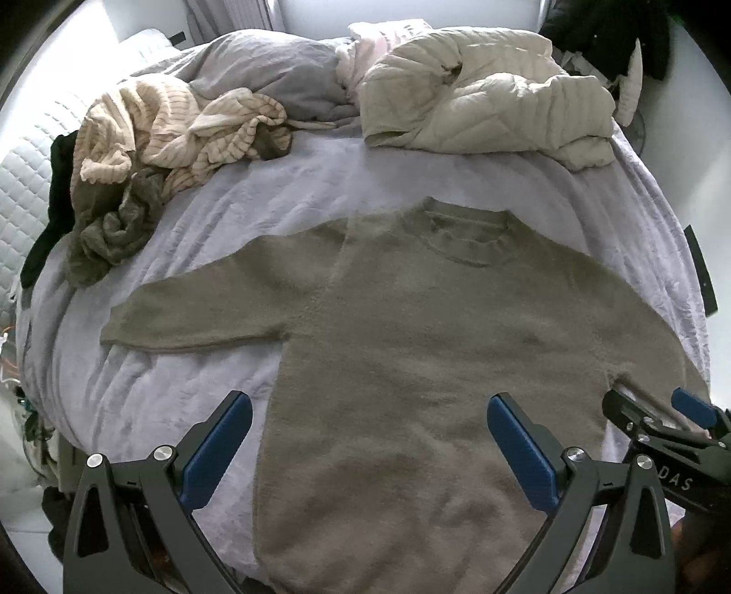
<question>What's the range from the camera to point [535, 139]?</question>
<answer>32.2cm</answer>
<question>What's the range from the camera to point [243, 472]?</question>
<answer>25.8cm</answer>
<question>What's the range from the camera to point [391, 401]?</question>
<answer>27.4cm</answer>
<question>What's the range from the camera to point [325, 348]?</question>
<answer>30.2cm</answer>
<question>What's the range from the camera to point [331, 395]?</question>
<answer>28.3cm</answer>
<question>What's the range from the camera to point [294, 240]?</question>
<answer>37.2cm</answer>
